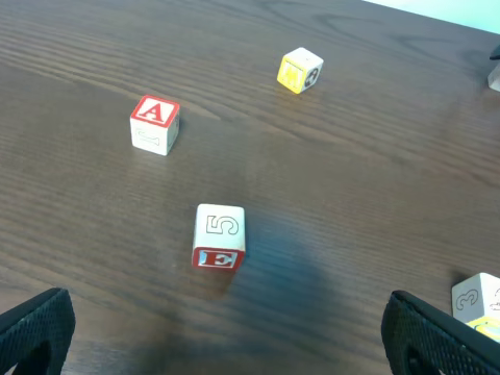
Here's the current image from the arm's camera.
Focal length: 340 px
Question: Suppose a coordinate system puts the cube seen at <154, 118> at a higher x than the drawing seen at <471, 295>. Toward which image side, right or left, does x increase?
Answer: left

Question: If the drawing and the cube seen at <154, 118> swapped places, which way would the drawing have to move across the image, left or right?
Answer: left

Question: Scrolling through this picture from its lower end, which of the cube seen at <154, 118> or the drawing do you come across first?
Answer: the drawing

